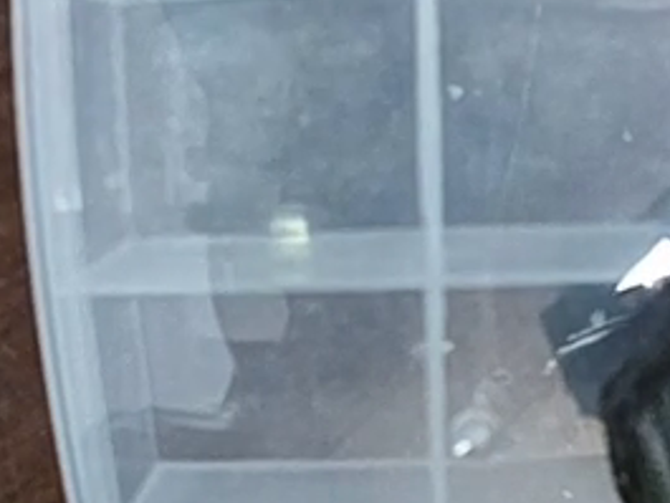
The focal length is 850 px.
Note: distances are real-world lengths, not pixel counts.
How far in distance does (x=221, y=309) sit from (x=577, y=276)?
0.092ft

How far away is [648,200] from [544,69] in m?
0.013

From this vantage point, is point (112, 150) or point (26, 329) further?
point (26, 329)

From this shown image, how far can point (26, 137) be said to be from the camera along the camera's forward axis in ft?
0.207

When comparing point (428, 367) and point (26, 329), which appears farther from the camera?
point (26, 329)

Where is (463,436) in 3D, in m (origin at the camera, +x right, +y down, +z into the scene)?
(0.010, 0.015, 0.067)

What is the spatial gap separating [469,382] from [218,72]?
31mm

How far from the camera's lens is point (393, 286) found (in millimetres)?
66

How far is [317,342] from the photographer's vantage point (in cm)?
6.7

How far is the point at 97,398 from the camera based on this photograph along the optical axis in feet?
0.222

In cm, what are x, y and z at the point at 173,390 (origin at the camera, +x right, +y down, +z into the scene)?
(-1.3, 1.1, 6.9)

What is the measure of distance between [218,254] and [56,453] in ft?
0.294

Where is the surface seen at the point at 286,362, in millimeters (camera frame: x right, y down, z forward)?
(-4, 9, 68)

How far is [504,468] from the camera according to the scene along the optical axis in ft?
0.222

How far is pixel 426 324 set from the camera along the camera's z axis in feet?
0.216

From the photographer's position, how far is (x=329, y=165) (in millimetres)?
65

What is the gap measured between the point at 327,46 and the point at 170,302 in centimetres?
2.3

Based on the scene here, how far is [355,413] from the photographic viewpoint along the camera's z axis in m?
0.068

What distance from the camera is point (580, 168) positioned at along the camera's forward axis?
0.207 ft

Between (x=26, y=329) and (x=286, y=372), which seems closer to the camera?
(x=286, y=372)
